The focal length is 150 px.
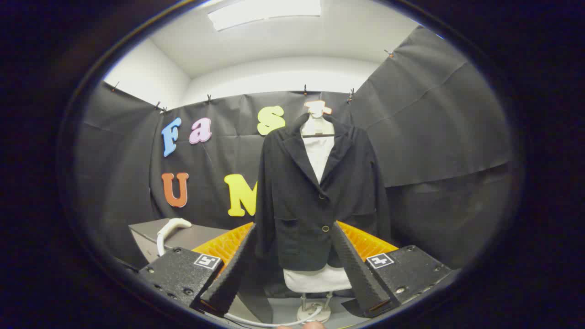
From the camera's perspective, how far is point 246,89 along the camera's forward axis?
1.265 metres

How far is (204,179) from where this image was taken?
858 mm

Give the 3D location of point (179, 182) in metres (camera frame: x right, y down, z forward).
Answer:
(-0.878, 0.138, 0.838)

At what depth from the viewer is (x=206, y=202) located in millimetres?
836

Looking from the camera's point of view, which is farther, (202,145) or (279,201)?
(202,145)

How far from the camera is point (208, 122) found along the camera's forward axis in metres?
0.918

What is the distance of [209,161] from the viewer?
34.51 inches

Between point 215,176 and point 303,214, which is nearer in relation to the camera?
point 303,214

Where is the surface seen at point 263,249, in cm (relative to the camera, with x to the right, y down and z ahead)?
(-13.8, 39.8, 50.5)

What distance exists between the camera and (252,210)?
0.835 metres

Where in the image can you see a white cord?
[256,321]

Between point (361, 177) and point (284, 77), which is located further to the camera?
point (284, 77)

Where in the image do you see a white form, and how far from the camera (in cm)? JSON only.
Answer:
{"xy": [318, 153], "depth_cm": 52.3}

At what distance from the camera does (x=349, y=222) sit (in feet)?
1.430

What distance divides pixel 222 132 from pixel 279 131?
56.8 centimetres

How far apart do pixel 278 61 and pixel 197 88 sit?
1.142 metres

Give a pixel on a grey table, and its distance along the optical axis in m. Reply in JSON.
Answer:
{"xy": [201, 236], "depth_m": 0.433}

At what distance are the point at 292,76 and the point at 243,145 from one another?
1.090 meters

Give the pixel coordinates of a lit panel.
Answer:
(265,11)

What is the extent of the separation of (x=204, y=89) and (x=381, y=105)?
1900 millimetres

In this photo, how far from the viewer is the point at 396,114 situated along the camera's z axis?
548 mm
